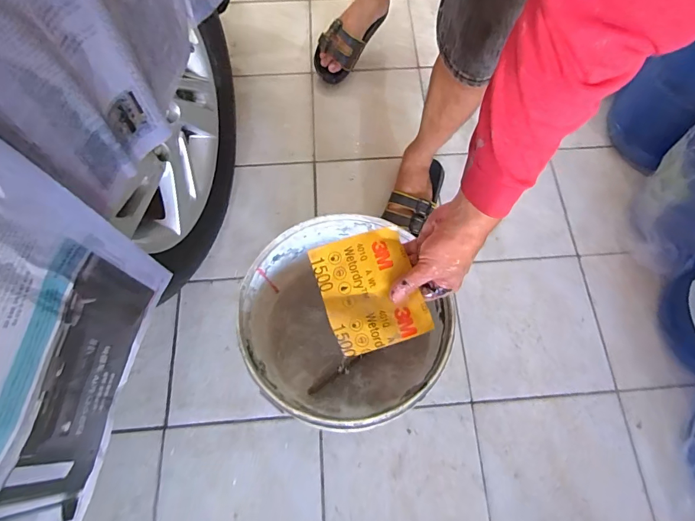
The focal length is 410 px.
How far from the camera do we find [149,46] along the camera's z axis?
60.5cm

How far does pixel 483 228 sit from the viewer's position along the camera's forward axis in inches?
17.17

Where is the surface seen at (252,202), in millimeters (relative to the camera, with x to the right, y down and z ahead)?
(-226, -140, 1008)

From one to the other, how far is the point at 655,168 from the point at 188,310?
1071mm

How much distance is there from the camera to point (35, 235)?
44.6 centimetres

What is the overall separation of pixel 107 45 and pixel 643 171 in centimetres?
105.1

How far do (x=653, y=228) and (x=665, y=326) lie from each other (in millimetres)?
220

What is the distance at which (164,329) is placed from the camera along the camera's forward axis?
88.6 centimetres

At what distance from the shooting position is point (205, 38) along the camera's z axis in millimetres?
816

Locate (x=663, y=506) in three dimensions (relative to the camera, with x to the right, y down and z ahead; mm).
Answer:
(581, 451, 718)

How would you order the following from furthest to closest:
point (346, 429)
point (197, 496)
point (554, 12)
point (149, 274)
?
1. point (197, 496)
2. point (149, 274)
3. point (346, 429)
4. point (554, 12)

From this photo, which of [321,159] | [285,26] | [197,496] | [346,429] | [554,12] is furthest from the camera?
[285,26]

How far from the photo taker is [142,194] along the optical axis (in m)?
0.69

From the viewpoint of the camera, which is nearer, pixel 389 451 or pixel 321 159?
pixel 389 451

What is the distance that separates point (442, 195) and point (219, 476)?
2.489 feet

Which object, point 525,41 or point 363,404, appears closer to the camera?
point 525,41

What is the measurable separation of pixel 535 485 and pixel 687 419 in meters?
0.32

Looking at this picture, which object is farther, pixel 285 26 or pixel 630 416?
pixel 285 26

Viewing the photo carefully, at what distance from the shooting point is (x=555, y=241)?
96.2 cm

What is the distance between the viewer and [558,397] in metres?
0.81

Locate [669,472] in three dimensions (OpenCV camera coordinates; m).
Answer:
(0.606, 0.398, 0.734)

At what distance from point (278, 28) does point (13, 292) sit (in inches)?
44.75

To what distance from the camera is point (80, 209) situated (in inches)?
19.10
